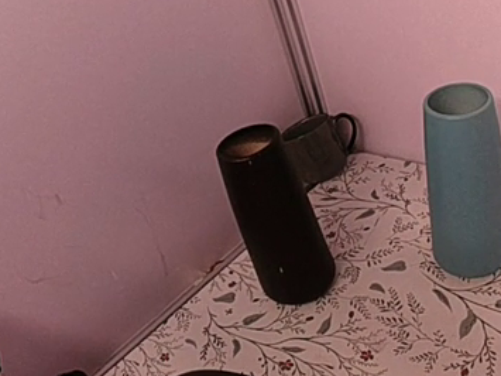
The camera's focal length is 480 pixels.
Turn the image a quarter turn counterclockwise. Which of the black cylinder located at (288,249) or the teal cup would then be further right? the black cylinder
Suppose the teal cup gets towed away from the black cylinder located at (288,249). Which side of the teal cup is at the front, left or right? right
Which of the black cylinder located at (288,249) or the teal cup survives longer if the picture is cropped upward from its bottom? the teal cup
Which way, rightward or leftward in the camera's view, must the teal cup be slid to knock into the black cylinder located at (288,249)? leftward
